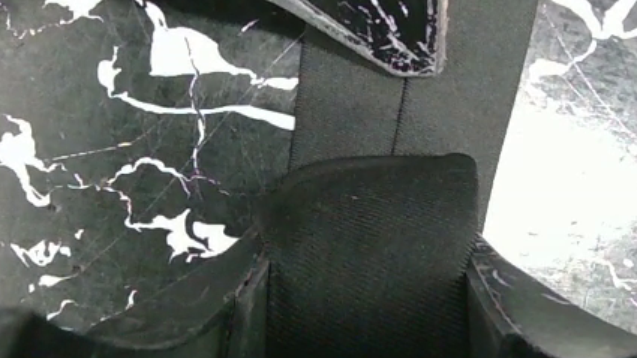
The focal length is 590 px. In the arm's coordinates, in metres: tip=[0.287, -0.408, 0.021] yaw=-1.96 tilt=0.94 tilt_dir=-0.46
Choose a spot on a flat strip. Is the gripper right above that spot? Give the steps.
Flat strip: at (499, 9)
Where the gripper would land: (373, 225)
Offset right in the image ≈ 0.035 m
Offset up in the image ≈ 0.059 m
Image right, in the arm's axes = (cos(yaw), sin(yaw)) = (cos(-1.96), sin(-1.96)) = (-0.379, -0.925)
Image up, in the arm's axes = (-sin(yaw), cos(yaw)) = (0.925, -0.379)
Move = offset right × image right + offset up × image up = 0.035 × (-0.379, -0.925) + 0.059 × (0.925, -0.379) = (0.041, -0.055) m
Goal = tip + move = (0.287, -0.408) + (0.041, -0.055) = (0.328, -0.463) m
Length of the move = √(0.041² + (-0.055)²) = 0.069 m
Lined up (within 0.02 m)? 0.069 ≥ 0.02, so no
